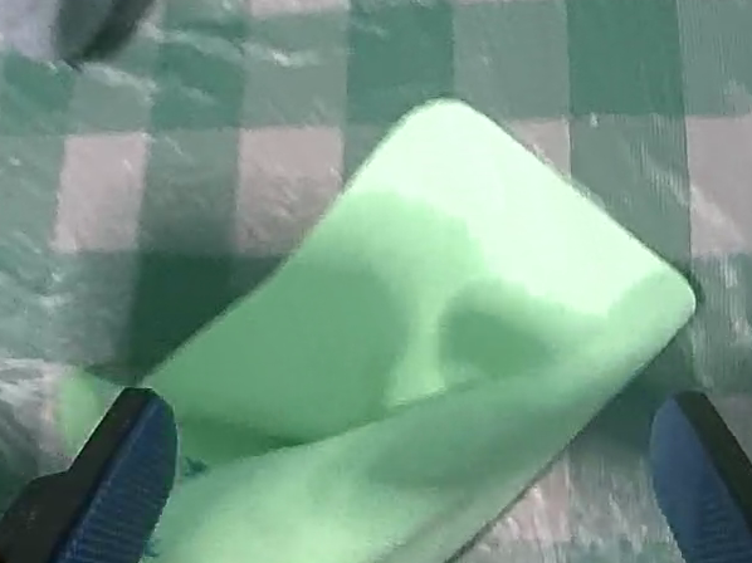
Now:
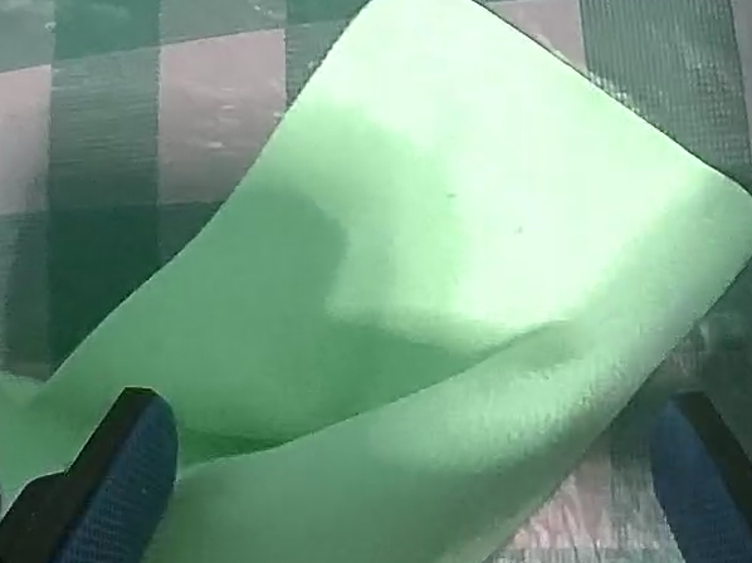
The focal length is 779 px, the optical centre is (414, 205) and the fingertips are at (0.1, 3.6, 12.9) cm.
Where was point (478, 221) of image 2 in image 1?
[481, 285]
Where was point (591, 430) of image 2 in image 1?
[551, 449]
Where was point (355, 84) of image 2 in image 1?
[394, 175]
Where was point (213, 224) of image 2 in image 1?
[276, 273]
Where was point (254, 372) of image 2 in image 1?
[302, 389]
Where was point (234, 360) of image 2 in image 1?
[287, 379]
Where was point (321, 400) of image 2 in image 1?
[352, 414]
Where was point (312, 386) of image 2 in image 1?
[346, 403]
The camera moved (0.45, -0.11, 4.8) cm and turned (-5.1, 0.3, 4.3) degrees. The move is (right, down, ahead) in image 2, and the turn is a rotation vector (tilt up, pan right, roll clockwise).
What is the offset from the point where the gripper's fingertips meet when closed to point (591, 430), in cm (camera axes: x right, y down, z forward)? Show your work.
Same point in image 1: (551, 449)
Lens distortion: small
Corrected for the turn = (551, 449) rotated by (5.1, -0.3, -4.3) degrees = (559, 364)
Parallax in y = 364 - 430 = -66 px
Pixels from centre = 364 - 205 = 159 px
Depth = (focal length · move down - pixels from centre · move ahead) / parallax = (779 · (-0.11) - 159 · 4.8) / (-66) = (-85.69 - 763.2) / (-66) = -848.89 / (-66) = 12.9 cm
Right of the camera ≈ 3.1 cm
Down from the camera ≈ 3.9 cm
Offset = (right, down, depth) - fingertips = (3.1, 3.9, 12.9) - (0.1, 3.6, 12.9) = (3.0, 0.3, 0.0) cm
If I closed now, would that point be between the fingertips? maybe
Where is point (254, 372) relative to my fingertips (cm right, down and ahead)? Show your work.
Same point in image 1: (302, 389)
Lens distortion: small
Corrected for the turn = (302, 389) rotated by (5.1, -0.3, -4.3) degrees = (311, 325)
Parallax in x = 311 - 254 = 57 px
Pixels from centre = 311 - 414 = -103 px
Depth = (focal length · move right - pixels from centre · move ahead) / parallax = (779 · 0.45 - (-103) · 4.8) / 57 = (350.55 - (-494.4)) / 57 = 844.95 / 57 = 14.8 cm
Right of the camera = (x - centre x) · depth / focal length = (254 - 414) · 14.8 / 779 = -3.0 cm
Down from the camera = (y - centre y) · depth / focal length = (372 - 205) · 14.8 / 779 = 3.2 cm
Offset = (right, down, depth) - fingertips = (-3.0, 3.2, 14.8) - (0.1, 3.6, 12.9) = (-3.1, -0.4, 1.9) cm
If I closed now, would that point be between the fingertips? no
